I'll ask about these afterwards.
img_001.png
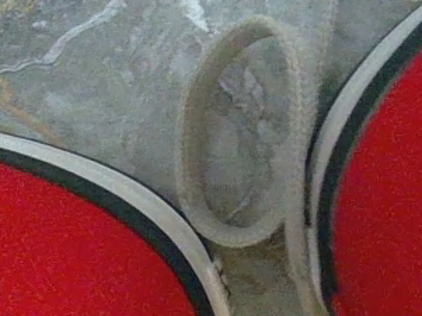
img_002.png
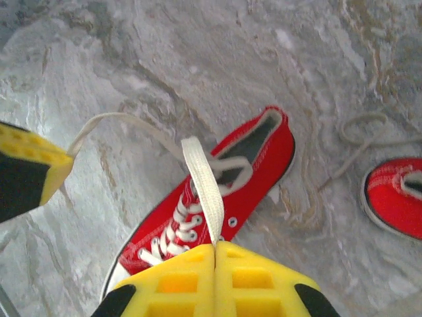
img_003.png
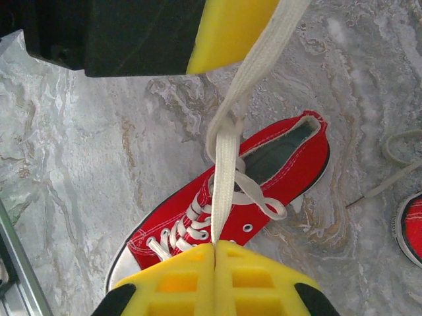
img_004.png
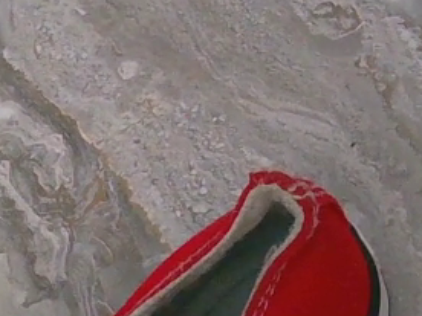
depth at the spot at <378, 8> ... 24.4 centimetres
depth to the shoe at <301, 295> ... 15.1 centimetres
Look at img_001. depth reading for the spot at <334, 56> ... 10.1 centimetres
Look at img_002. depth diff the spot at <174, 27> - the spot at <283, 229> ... 10.5 centimetres
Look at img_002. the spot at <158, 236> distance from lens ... 24.4 centimetres
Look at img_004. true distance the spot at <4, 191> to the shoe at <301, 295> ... 17.6 centimetres
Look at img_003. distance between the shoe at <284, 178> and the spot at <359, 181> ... 8.1 centimetres
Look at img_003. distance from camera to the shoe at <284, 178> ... 19.7 centimetres
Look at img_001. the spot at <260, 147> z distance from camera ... 10.3 centimetres
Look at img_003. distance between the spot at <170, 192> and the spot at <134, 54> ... 21.9 centimetres
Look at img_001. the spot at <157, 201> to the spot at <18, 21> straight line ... 4.4 centimetres
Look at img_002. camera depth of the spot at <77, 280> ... 29.5 centimetres
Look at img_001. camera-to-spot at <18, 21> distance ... 10.7 centimetres
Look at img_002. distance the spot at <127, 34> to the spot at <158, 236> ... 29.7 centimetres
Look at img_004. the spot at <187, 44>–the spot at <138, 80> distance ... 2.7 centimetres
